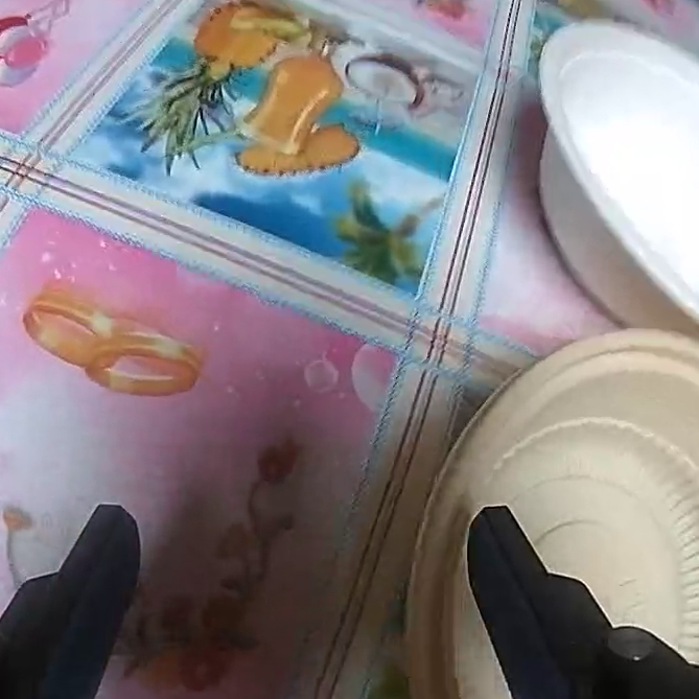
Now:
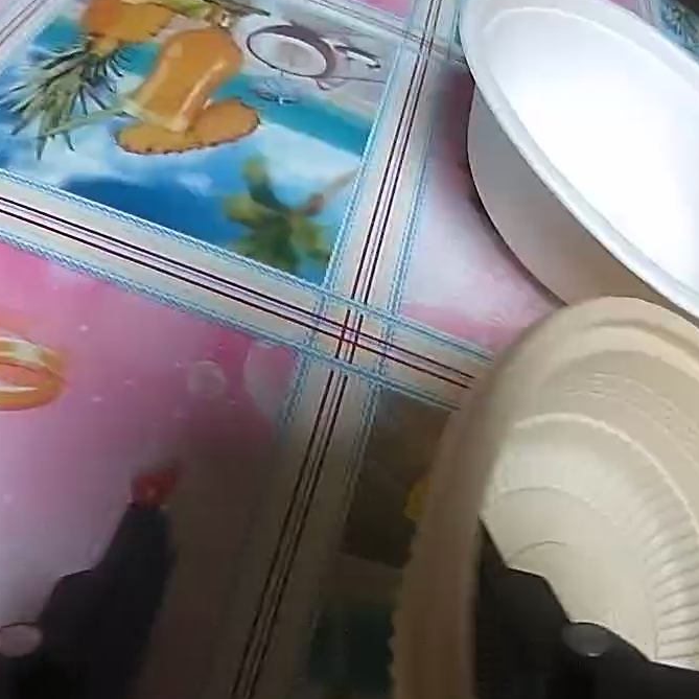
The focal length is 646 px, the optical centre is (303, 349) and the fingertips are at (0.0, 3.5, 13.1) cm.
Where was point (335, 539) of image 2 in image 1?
[423, 514]
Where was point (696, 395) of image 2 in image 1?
out of view
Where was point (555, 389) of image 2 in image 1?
[594, 399]
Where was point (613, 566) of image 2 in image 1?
[644, 541]
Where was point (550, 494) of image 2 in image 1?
[586, 481]
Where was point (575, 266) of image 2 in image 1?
[628, 292]
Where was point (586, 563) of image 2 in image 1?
[618, 537]
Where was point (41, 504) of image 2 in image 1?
[182, 477]
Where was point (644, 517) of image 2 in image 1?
[673, 501]
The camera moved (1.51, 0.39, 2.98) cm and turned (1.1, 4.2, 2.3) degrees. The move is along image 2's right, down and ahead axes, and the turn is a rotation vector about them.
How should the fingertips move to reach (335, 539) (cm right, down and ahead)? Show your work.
Same point in image 1: (423, 514)
Lens distortion: too large to triangulate
Estimated depth ≈ 14.4 cm
Right of the camera ≈ 0.7 cm
Down from the camera ≈ 4.4 cm
Offset = (right, down, depth) - fingertips = (0.7, 4.4, 14.4) - (0.0, 3.5, 13.1) = (0.7, 0.9, 1.3) cm
Would the fingertips close on that exact spot? maybe
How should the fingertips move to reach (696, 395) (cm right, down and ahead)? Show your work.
Same point in image 1: out of view, so can't triangulate
Estimated depth ≈ 13.6 cm
Right of the camera ≈ 9.6 cm
Down from the camera ≈ 1.1 cm
Offset = (right, down, depth) - fingertips = (9.6, 1.1, 13.6) - (0.0, 3.5, 13.1) = (9.6, -2.4, 0.5) cm
Would the fingertips close on that exact spot? no
